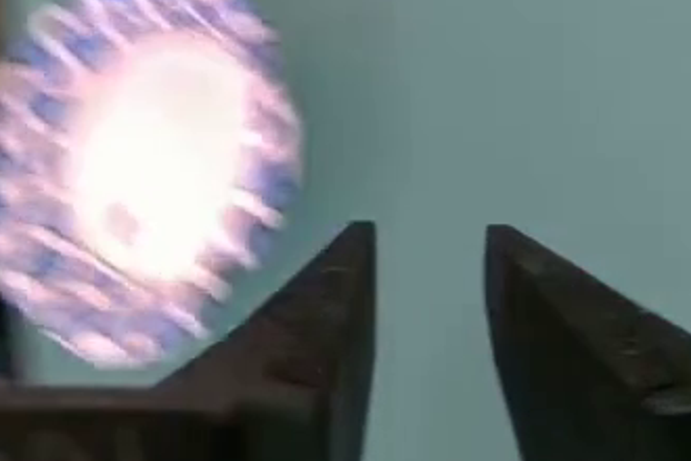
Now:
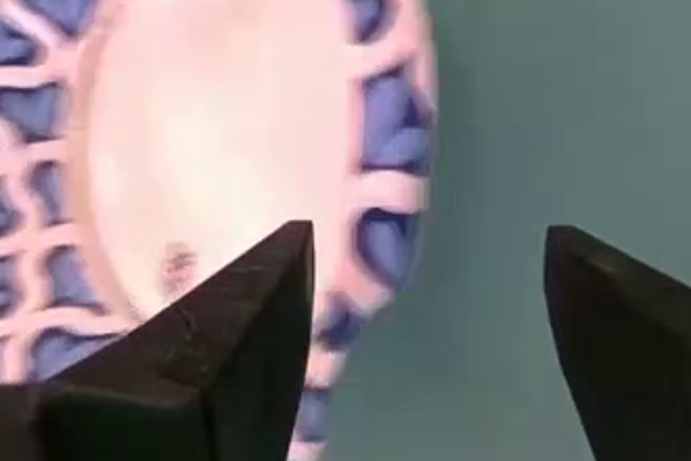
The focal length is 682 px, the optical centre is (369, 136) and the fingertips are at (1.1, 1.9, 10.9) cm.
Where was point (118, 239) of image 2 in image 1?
[86, 198]
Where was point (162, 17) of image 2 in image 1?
[151, 74]
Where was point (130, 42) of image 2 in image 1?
[128, 84]
